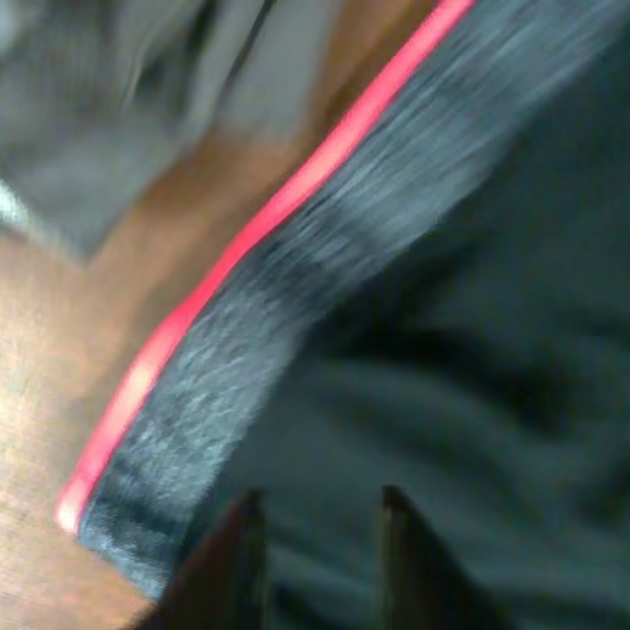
**Which is the closer of the dark fabric at (518, 46) and the grey garment at (35, 132) to the gripper's fingertips?
1) the dark fabric
2) the grey garment**
2

**To bring the grey garment at (35, 132) to the black fabric at (599, 373), should the robot move it toward the left or the right side of the image?
1) right
2) left**
1

**To reach the grey garment at (35, 132) in this image, which way should the black fabric at (599, 373) go vertically?
1) up
2) down**
1

